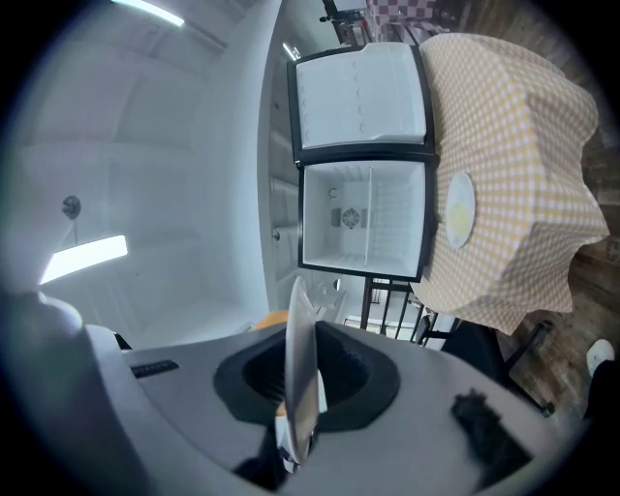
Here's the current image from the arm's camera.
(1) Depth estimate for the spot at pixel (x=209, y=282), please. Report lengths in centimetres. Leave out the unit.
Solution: 226.1
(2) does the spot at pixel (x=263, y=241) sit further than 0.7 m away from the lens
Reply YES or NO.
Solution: YES
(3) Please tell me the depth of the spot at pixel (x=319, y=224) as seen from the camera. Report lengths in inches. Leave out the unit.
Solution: 25.1
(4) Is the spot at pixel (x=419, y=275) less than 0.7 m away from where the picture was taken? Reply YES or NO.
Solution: YES
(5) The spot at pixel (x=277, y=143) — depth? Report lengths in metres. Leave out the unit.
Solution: 3.573
